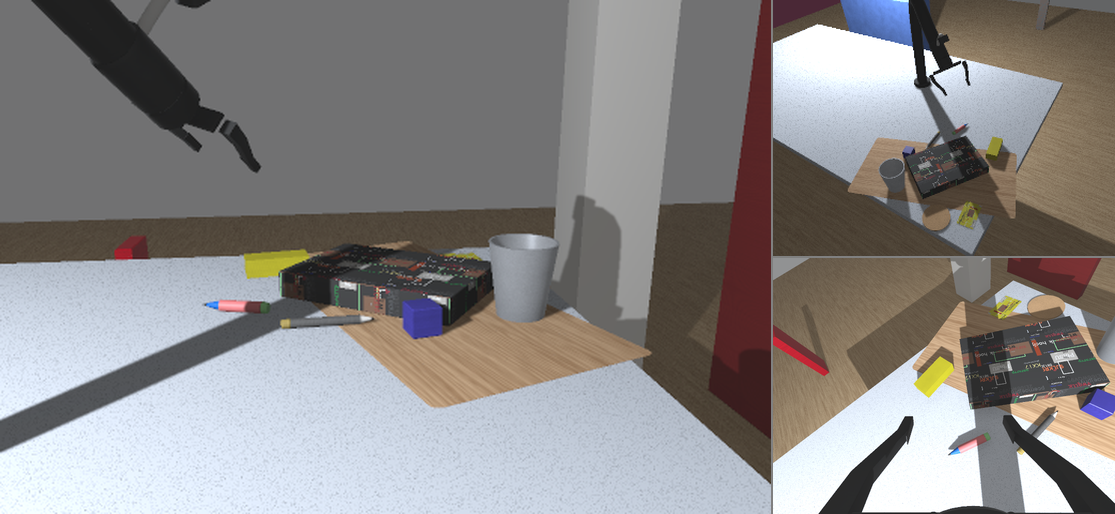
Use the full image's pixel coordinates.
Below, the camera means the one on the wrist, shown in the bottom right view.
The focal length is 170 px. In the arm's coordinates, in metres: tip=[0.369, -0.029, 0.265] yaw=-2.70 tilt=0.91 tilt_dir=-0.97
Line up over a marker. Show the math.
Marker: at (971, 444)
Going straight down, the gripper lands at: (972, 447)
Error right in the image: about -0.002 m
Error up in the image: about 0.005 m
Image right, in the arm's axes = (cos(yaw), sin(yaw)) = (cos(-2.70), sin(-2.70)) = (-0.904, -0.427)
Image up, in the arm's axes = (-sin(yaw), cos(yaw)) = (0.427, -0.904)
Move = error right * image right + error up * image up = -0.002 * (-0.904, -0.427) + 0.005 * (0.427, -0.904) = (0.004, -0.004) m
Target = tip + move = (0.369, -0.029) + (0.004, -0.004) = (0.373, -0.033) m
Distance to move = sqrt(0.004^2 + (-0.004)^2) = 0.006 m
Lined up already (within 0.02 m)? 0.006 < 0.02, so yes
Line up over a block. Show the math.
Block: at (934, 376)
Going straight down, the gripper lands at: (972, 447)
Error right in the image: about -0.077 m
Error up in the image: about 0.160 m
Image right, in the arm's axes = (cos(yaw), sin(yaw)) = (cos(-2.70), sin(-2.70)) = (-0.904, -0.427)
Image up, in the arm's axes = (-sin(yaw), cos(yaw)) = (0.427, -0.904)
Move = error right * image right + error up * image up = -0.077 * (-0.904, -0.427) + 0.160 * (0.427, -0.904) = (0.138, -0.112) m
Target = tip + move = (0.369, -0.029) + (0.138, -0.112) = (0.507, -0.141) m
Distance to move = sqrt(0.138^2 + (-0.112)^2) = 0.178 m
Lined up already (within 0.02 m)? 0.178 >= 0.02, so no
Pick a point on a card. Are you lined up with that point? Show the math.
Card: at (1004, 307)
Going straight down, the gripper lands at: (972, 447)
Error right in the image: about 0.119 m
Error up in the image: about 0.382 m
Image right, in the arm's axes = (cos(yaw), sin(yaw)) = (cos(-2.70), sin(-2.70)) = (-0.904, -0.427)
Image up, in the arm's axes = (-sin(yaw), cos(yaw)) = (0.427, -0.904)
Move = error right * image right + error up * image up = 0.119 * (-0.904, -0.427) + 0.382 * (0.427, -0.904) = (0.056, -0.396) m
Target = tip + move = (0.369, -0.029) + (0.056, -0.396) = (0.425, -0.425) m
Distance to move = sqrt(0.056^2 + (-0.396)^2) = 0.400 m
Lined up (within 0.02 m)? 0.400 >= 0.02, so no
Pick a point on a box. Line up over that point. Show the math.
Box: at (1029, 364)
Going straight down, the gripper lands at: (972, 447)
Error right in the image: about 0.132 m
Error up in the image: about 0.158 m
Image right, in the arm's axes = (cos(yaw), sin(yaw)) = (cos(-2.70), sin(-2.70)) = (-0.904, -0.427)
Image up, in the arm's axes = (-sin(yaw), cos(yaw)) = (0.427, -0.904)
Move = error right * image right + error up * image up = 0.132 * (-0.904, -0.427) + 0.158 * (0.427, -0.904) = (-0.052, -0.199) m
Target = tip + move = (0.369, -0.029) + (-0.052, -0.199) = (0.317, -0.228) m
Distance to move = sqrt((-0.052)^2 + (-0.199)^2) = 0.206 m
Lined up already (within 0.02 m)? 0.206 >= 0.02, so no
